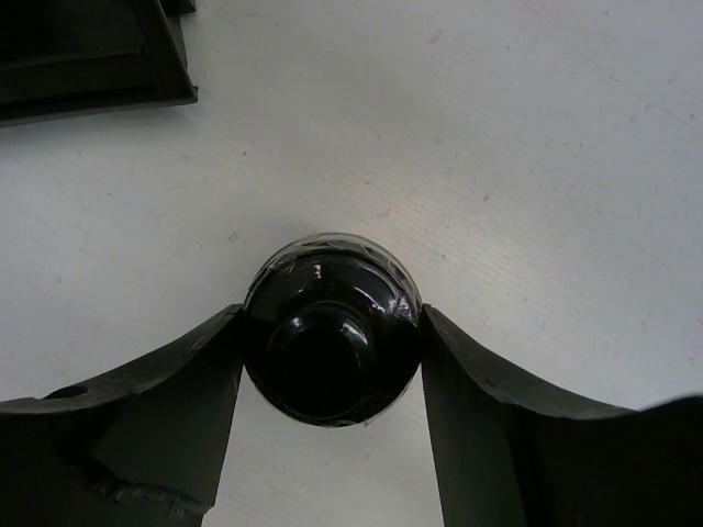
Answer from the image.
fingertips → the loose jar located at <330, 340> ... 3 centimetres
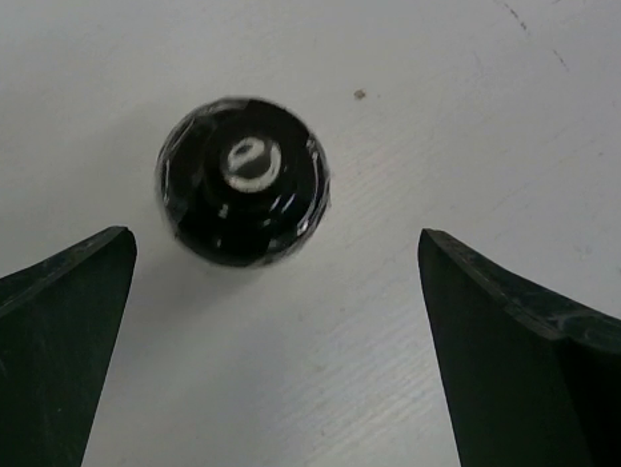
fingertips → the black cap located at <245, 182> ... 2 centimetres
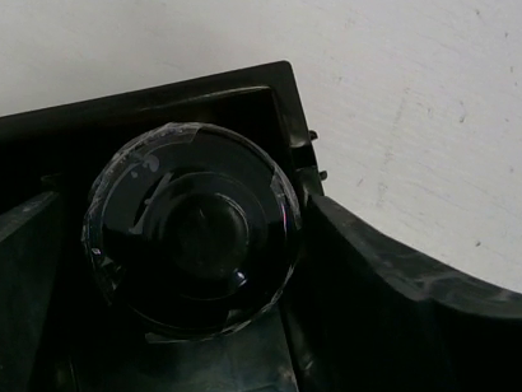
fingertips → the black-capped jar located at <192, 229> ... 2 centimetres
